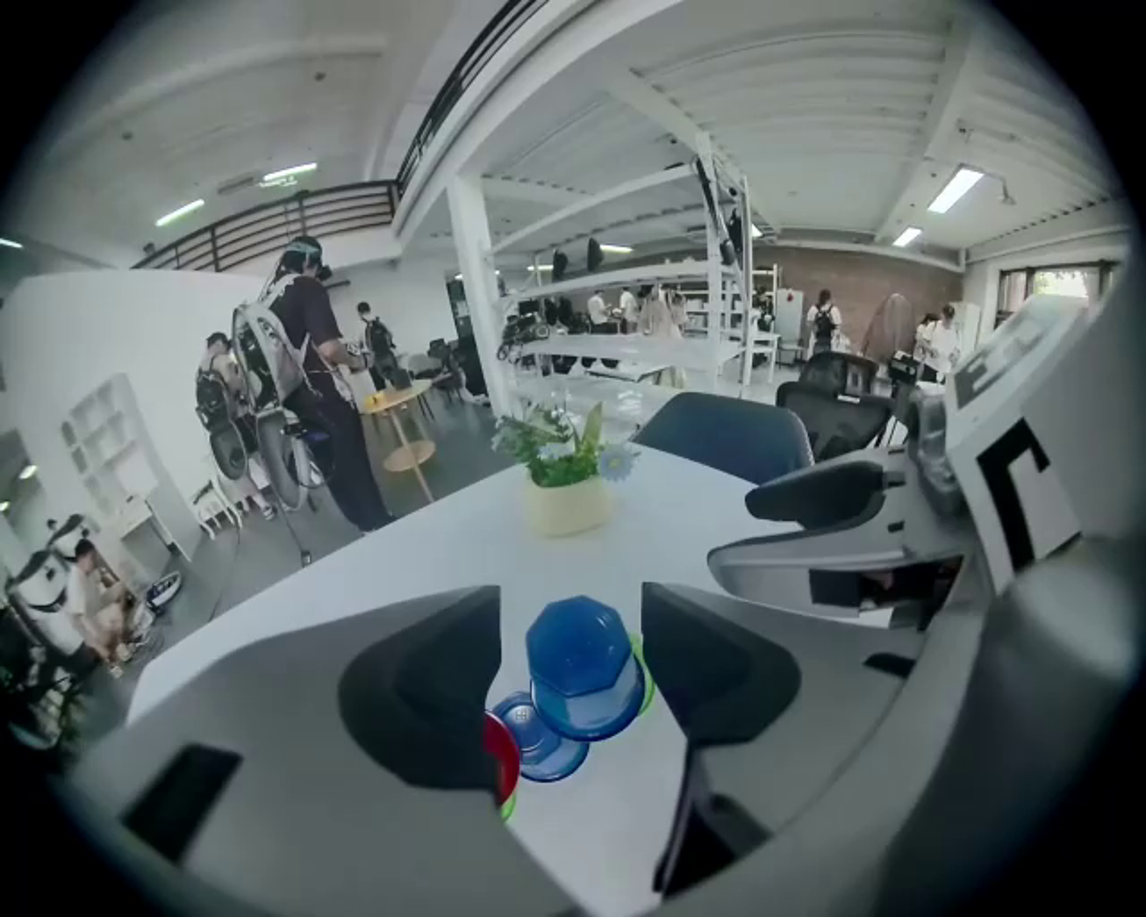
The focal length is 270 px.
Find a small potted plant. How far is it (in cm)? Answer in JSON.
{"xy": [566, 459], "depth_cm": 33.2}
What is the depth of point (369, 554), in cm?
36.3
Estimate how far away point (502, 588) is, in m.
0.30
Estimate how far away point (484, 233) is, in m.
2.04
